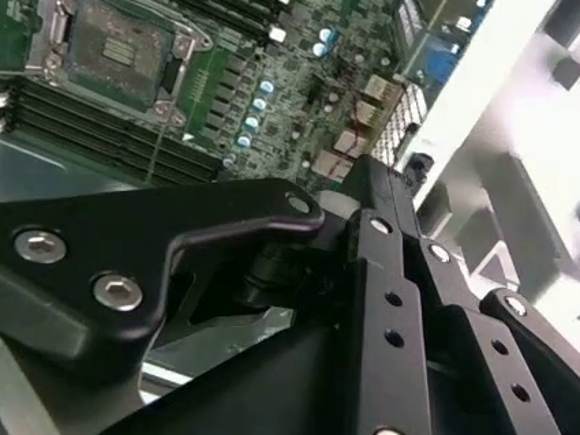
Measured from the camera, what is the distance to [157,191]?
99 mm

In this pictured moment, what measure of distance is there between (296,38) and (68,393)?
0.957 ft

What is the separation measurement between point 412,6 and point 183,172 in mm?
198

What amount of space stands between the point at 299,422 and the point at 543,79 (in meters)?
0.330

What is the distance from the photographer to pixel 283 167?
0.379m

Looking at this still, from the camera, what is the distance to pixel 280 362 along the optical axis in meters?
0.081

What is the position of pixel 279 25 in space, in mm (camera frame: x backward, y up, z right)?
(-313, 111, -6)

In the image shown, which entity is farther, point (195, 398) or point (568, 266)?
point (568, 266)

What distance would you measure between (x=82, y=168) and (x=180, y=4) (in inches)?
5.51

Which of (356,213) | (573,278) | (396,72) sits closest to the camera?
(356,213)

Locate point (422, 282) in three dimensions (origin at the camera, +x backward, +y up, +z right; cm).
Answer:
(-11.7, -1.4, 2.9)

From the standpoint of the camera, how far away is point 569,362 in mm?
102

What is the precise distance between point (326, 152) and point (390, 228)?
21.4 cm

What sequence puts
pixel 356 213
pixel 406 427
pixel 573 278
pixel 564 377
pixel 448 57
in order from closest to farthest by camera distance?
1. pixel 406 427
2. pixel 564 377
3. pixel 356 213
4. pixel 448 57
5. pixel 573 278

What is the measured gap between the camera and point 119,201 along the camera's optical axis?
9.2 cm

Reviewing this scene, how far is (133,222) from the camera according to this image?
0.089 meters

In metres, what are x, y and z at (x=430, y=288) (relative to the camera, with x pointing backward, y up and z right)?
(-0.113, -0.015, 0.030)

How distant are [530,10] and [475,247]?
9.47 inches

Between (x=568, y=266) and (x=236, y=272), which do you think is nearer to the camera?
(x=236, y=272)

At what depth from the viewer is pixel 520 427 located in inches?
2.93

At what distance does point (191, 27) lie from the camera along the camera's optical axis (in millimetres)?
333

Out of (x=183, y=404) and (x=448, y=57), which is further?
(x=448, y=57)

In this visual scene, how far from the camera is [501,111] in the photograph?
0.349m
